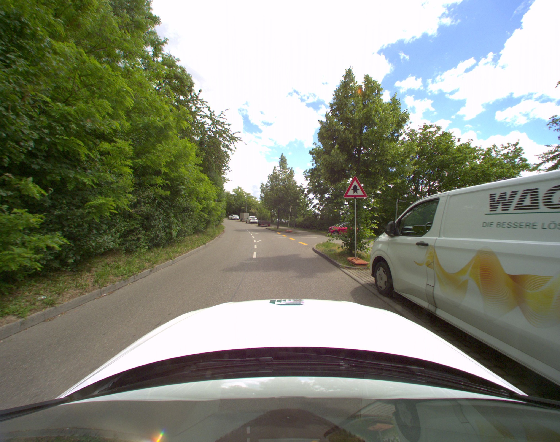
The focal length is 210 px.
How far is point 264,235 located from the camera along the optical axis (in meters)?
19.4

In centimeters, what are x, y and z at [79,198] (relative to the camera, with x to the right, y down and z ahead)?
(-393, -40, 403)

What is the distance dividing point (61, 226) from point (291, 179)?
24511mm

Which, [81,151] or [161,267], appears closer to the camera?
[81,151]

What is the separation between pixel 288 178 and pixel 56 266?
23.2 m

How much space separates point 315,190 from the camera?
25330 millimetres

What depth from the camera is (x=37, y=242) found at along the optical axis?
3202 millimetres

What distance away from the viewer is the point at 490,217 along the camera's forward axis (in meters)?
2.17

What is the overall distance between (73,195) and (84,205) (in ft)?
0.81

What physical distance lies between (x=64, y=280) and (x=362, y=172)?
374 inches

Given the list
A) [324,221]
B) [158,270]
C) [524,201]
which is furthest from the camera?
[324,221]

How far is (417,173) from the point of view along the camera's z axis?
2425cm

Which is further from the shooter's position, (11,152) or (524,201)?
(11,152)

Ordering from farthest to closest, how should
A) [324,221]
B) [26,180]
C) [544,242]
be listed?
1. [324,221]
2. [26,180]
3. [544,242]

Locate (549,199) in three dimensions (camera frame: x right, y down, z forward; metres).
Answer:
(2.16, -0.16, 1.71)

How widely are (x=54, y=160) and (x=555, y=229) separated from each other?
657cm

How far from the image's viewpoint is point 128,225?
5787 millimetres

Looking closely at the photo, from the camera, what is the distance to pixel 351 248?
844cm

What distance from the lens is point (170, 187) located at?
7.51m

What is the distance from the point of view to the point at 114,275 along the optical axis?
16.0 ft

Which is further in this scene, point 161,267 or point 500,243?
point 161,267

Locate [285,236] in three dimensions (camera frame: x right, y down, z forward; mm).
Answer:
(185, 1470, 18697)

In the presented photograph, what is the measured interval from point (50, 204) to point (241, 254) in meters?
6.23
